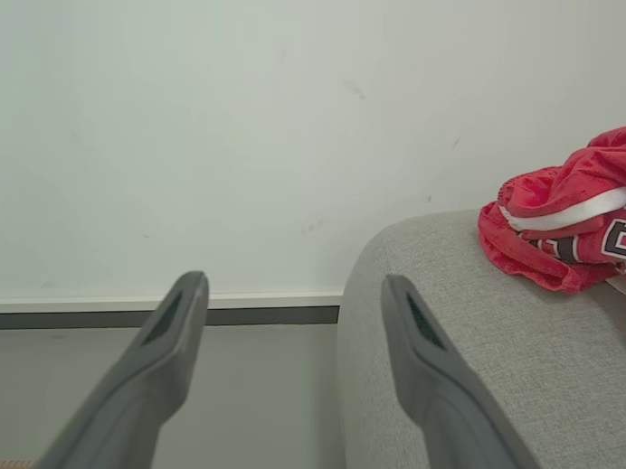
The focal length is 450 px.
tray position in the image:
Not visible
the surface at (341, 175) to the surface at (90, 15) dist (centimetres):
42.9
